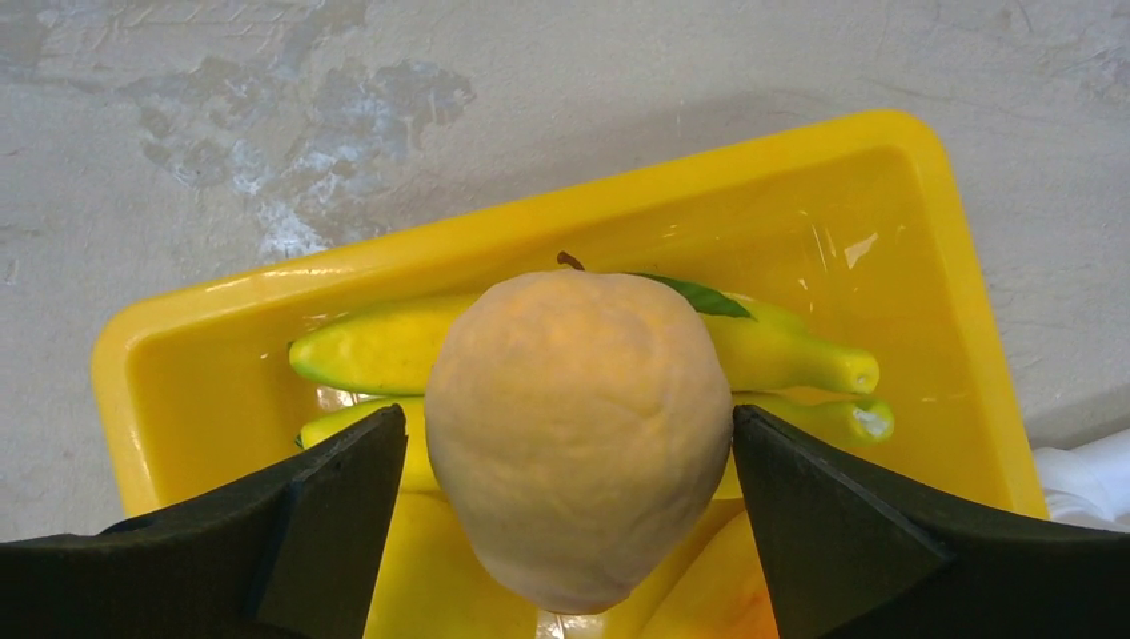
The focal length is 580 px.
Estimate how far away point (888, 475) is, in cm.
9.7
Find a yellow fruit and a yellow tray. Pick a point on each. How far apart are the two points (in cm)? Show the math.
Yellow fruit: pixel (578, 406), depth ≈ 11.5 cm
Yellow tray: pixel (806, 218), depth ≈ 21.6 cm
Gap in the image plane ≈ 10.3 cm
Depth gap = 21.6 − 11.5 = 10.1 cm
Straight-line distance = √(gap in the image plane² + depth gap²) = √(10.3² + 10.1²) = 14.4 cm
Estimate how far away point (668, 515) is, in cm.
12.1
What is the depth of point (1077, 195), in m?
0.232
